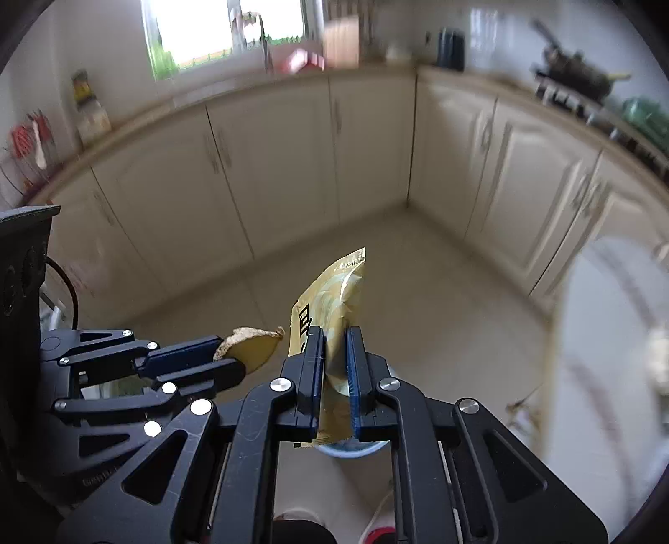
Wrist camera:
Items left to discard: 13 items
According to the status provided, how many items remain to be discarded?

13 items

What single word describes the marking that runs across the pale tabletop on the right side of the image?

Veining

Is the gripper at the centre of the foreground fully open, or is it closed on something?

Closed on a packet

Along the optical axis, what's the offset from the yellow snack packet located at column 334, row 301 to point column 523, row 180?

It's 52.3 centimetres deeper.

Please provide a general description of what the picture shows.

The picture shows a kitchen with cream-coloured cabinets along the walls, a window and a stove, while black gripper jaws in the foreground hold a packet above the floor.

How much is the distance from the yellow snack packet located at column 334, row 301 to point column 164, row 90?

approx 132.2 centimetres

